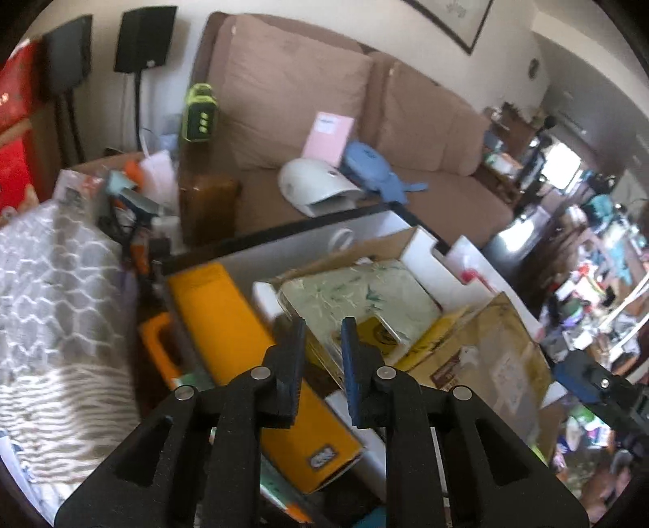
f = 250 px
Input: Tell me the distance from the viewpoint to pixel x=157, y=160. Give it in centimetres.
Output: about 52.1 centimetres
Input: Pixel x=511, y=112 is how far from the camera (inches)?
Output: about 66.7 inches
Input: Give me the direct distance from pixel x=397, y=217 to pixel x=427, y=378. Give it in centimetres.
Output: about 23.7 centimetres
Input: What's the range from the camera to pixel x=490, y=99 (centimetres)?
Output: about 156.9 centimetres
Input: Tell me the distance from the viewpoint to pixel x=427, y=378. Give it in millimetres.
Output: about 105 millimetres
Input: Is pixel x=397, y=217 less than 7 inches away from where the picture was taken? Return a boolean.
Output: false
